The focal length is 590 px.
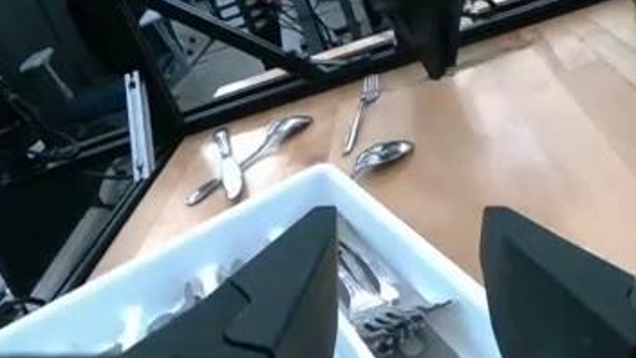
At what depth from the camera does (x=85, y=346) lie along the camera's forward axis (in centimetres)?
44.5

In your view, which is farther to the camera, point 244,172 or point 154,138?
point 154,138

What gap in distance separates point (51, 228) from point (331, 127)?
2229 mm

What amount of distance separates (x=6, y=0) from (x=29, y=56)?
0.287 meters

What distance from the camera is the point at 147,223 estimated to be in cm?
63.2

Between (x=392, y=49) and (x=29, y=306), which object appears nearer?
(x=29, y=306)

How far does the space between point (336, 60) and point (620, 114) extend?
1.344 ft

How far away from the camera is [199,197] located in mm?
637

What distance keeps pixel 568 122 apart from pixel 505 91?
10.9 cm

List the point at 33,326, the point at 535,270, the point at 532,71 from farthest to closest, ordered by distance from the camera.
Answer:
the point at 532,71, the point at 33,326, the point at 535,270

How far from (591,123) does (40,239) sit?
8.147ft

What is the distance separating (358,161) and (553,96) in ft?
0.626

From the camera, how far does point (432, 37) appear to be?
47.2 cm

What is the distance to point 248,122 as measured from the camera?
79.9cm

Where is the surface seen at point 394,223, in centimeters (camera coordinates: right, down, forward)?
(4.7, 2.6, 35.2)

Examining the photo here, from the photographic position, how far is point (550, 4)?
707mm

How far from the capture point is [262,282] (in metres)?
0.075

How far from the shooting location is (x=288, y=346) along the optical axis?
0.213 feet

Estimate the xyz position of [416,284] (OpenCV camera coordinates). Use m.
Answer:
(0.057, 0.060, 0.340)

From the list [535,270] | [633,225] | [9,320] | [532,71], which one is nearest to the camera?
[535,270]

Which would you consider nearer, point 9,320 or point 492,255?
point 492,255

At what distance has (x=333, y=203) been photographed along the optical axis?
45.4 centimetres

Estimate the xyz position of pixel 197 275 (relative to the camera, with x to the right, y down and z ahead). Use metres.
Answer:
(-0.090, 0.072, 0.455)
